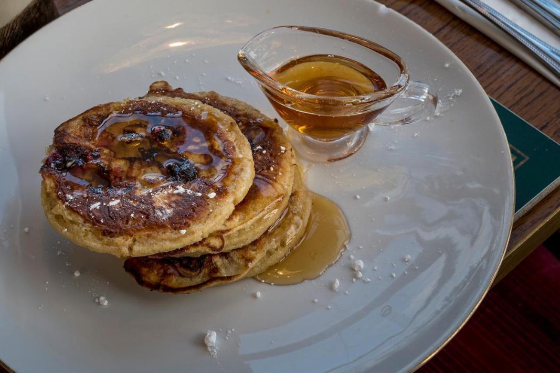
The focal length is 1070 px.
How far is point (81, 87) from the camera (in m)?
0.546
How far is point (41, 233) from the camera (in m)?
0.490
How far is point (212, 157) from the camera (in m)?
0.474
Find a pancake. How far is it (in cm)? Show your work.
Pixel: (145, 175)
Opposite edges: (42, 193), (252, 155)
Size in pixels = sqrt((252 - 42)**2 + (193 - 155)**2) = 213 px
Actual size ~ 9.4 cm
Depth = focal length * actual size / size in pixels = 1070 * 9.4 / 213 = 47.2 cm
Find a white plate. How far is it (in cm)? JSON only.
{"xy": [172, 328], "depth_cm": 45.9}
